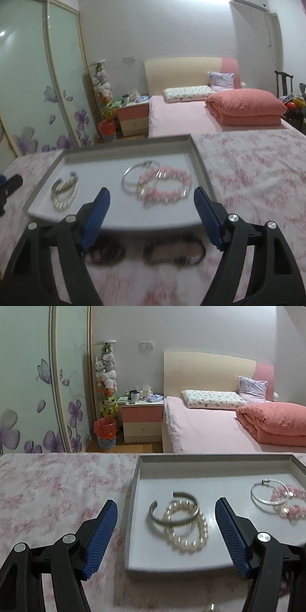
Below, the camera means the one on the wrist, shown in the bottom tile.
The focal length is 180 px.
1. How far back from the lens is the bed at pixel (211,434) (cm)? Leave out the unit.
121.3
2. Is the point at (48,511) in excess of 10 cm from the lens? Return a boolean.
True
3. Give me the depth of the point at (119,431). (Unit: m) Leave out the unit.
2.117
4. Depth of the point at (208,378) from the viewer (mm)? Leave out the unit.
1947
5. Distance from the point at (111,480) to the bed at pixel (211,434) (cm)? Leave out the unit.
103.9
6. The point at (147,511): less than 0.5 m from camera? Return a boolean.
True
